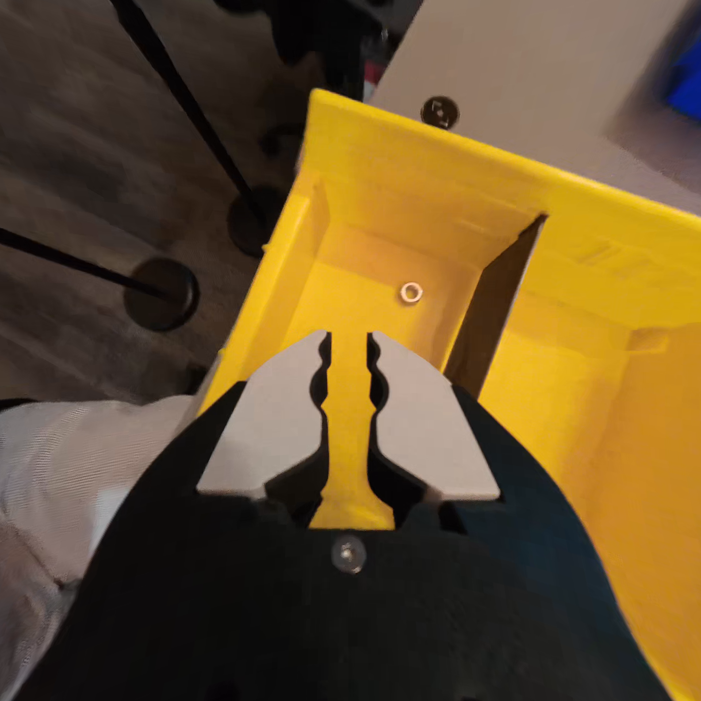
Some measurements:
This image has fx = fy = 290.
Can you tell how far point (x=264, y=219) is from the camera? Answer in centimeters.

approximately 95.5 cm

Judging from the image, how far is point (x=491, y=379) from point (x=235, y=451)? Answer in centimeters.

approximately 21.3 cm

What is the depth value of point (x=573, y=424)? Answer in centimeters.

approximately 22.9 cm

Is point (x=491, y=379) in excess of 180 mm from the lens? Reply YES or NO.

YES

